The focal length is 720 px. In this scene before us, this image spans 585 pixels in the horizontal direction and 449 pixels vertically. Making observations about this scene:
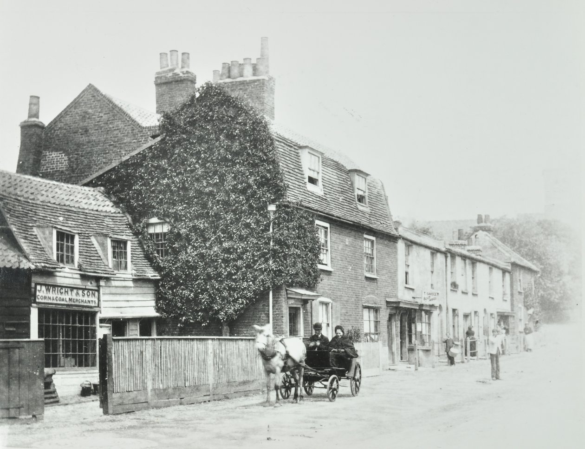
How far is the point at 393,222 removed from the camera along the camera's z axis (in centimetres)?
3052

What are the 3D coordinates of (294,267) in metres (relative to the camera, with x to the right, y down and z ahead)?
(0.05, 1.34, 22.38)

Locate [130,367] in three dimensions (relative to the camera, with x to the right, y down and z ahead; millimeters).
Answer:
(-3273, 2888, 14492)

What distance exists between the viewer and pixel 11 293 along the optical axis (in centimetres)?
1836

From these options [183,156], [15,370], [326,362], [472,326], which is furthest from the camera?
[472,326]

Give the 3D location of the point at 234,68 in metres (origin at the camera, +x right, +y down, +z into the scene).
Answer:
(-2.12, -5.68, 26.06)

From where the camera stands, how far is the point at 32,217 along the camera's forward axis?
19.8m

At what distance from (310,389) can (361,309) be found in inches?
386

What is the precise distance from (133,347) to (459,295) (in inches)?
1032

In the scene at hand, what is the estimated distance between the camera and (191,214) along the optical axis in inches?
904

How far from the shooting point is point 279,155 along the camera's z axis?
22984 mm

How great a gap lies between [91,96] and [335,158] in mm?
9748

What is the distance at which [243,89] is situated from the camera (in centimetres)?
2558

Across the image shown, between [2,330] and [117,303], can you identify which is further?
[117,303]

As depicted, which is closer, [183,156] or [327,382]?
[327,382]

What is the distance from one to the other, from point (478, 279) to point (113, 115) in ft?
76.3

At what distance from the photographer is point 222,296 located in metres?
22.2

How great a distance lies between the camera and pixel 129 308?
21969 millimetres

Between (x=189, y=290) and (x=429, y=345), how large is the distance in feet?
48.3

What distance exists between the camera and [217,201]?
22656mm

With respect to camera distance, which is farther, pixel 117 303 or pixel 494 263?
pixel 494 263

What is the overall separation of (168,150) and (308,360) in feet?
32.7

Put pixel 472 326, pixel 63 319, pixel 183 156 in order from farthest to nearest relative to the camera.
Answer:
pixel 472 326 → pixel 183 156 → pixel 63 319
